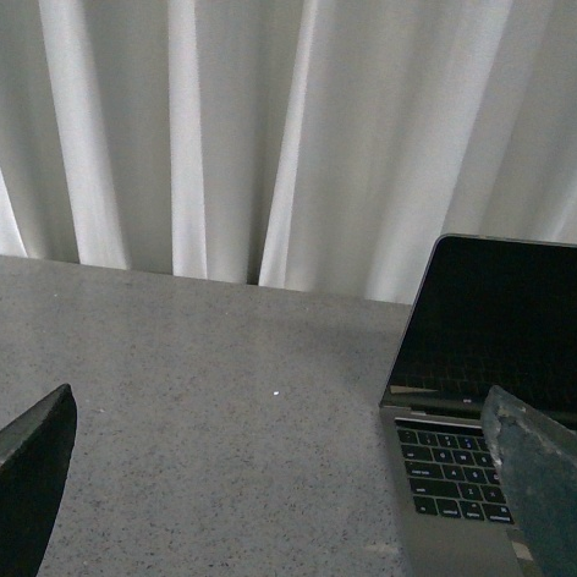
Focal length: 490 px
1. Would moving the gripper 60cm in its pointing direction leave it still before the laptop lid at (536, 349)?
Nope
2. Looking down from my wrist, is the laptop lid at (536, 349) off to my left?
Nope
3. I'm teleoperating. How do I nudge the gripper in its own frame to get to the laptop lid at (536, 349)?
Right 26.3cm, down 18.2cm, forward 27.2cm
